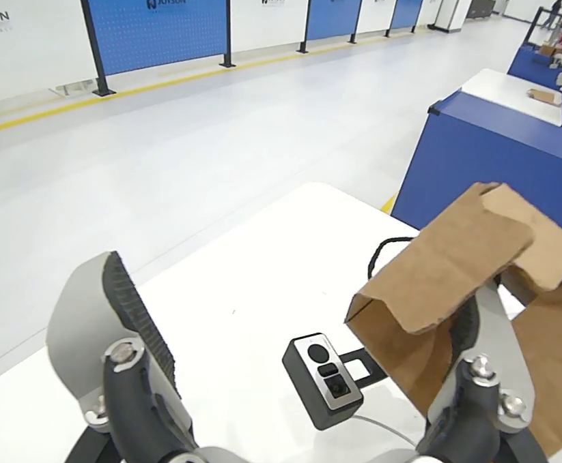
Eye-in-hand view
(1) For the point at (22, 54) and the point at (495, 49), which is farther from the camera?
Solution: The point at (495, 49)
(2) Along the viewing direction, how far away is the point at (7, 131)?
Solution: 2.29 meters
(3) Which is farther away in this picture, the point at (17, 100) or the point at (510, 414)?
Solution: The point at (17, 100)
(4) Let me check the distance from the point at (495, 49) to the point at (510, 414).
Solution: 7.17 meters
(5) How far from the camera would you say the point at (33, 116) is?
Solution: 2.49 meters
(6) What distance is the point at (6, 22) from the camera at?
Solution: 2.17 meters
